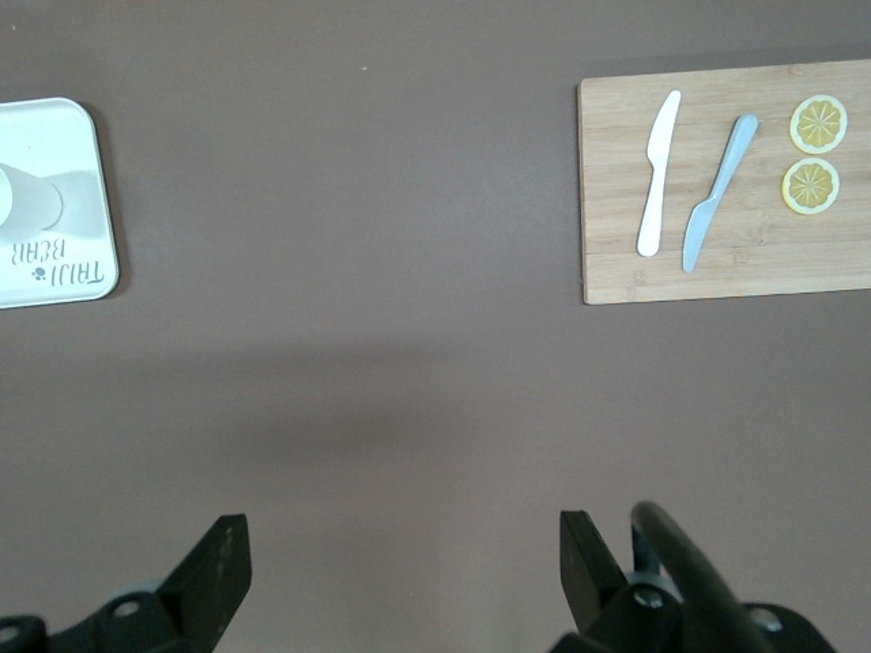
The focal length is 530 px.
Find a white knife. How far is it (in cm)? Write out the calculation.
Position in the image: (663, 125)
Opposite edges: (644, 254), (667, 97)
Apparent size = sqrt((667 - 644)**2 + (254 - 97)**2) = 159 px
Actual size ~ 16.5 cm
Distance from the camera = focal length * actual size / apparent size = 530 * 16.5 / 159 = 55.0 cm
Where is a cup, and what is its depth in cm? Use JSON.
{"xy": [31, 204], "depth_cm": 55.0}
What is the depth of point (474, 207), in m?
0.581
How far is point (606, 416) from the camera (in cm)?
60.4
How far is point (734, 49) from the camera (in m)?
0.553
